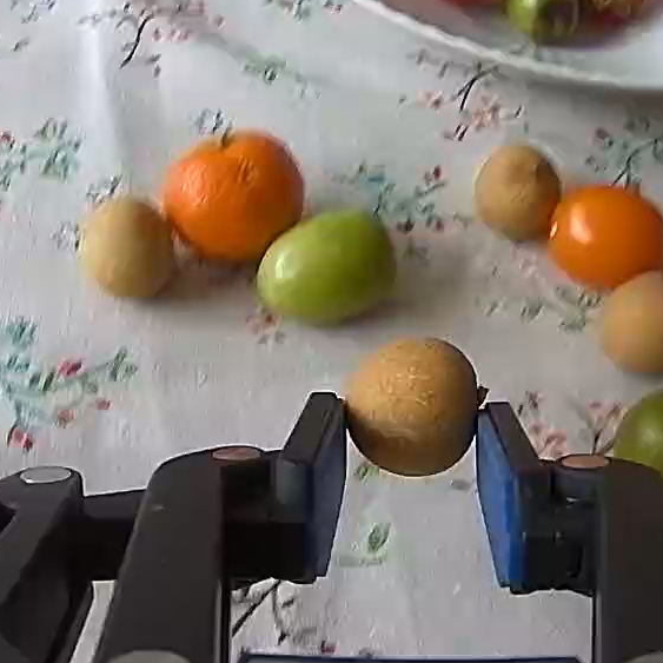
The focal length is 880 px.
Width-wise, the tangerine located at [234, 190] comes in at 3.6 cm.
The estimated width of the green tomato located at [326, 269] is 3.5 cm.
